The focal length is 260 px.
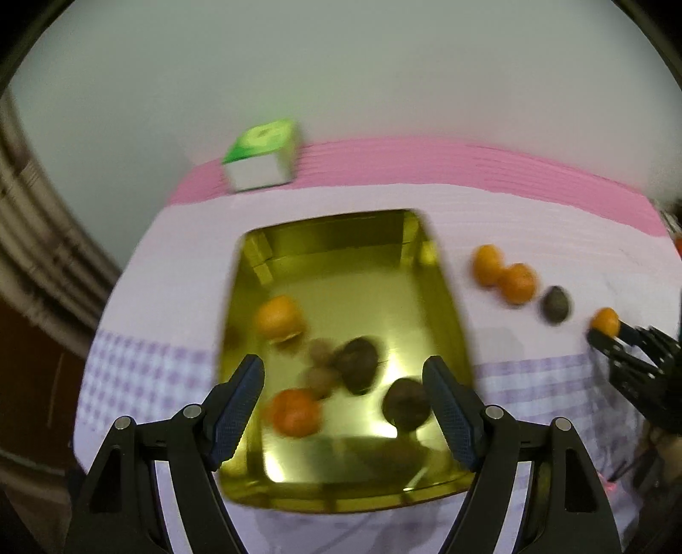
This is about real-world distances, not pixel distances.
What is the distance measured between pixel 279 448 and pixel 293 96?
18.52 inches

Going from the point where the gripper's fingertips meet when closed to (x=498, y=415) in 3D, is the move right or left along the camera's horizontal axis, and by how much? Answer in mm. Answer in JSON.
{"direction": "right", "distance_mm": 51}

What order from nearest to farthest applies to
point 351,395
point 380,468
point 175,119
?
point 380,468 < point 351,395 < point 175,119

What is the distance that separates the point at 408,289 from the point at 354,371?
0.099 m

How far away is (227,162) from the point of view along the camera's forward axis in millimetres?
315

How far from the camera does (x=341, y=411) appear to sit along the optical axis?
0.603ft

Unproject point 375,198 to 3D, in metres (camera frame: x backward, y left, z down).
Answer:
(-0.313, -0.042, -0.113)

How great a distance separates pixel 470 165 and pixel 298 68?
0.311 m

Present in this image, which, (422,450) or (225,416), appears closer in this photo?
(225,416)

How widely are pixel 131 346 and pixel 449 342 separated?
0.333 meters

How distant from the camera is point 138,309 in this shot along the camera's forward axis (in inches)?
10.09

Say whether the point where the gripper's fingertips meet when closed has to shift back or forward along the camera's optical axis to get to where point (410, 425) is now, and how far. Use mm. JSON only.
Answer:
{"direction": "forward", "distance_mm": 25}

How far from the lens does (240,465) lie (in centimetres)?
15.1

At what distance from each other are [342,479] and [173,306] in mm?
244

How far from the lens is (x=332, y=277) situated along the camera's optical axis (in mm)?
250

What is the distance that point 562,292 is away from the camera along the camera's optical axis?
7.46 inches

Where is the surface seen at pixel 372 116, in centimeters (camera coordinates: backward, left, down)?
(-36.7, -5.2, -28.5)

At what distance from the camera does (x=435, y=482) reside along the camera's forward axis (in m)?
0.144

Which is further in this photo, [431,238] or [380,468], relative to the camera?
[431,238]

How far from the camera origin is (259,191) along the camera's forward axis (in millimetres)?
350

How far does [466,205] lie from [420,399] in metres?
0.248

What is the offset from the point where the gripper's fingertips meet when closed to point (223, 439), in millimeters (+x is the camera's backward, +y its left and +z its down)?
(65, 36, 12)

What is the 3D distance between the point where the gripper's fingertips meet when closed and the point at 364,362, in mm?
46

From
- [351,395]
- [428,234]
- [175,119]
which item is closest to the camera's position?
[351,395]

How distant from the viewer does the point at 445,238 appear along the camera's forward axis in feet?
0.874

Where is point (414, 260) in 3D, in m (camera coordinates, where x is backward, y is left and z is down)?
(-0.252, -0.073, -0.028)

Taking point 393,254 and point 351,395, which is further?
point 393,254
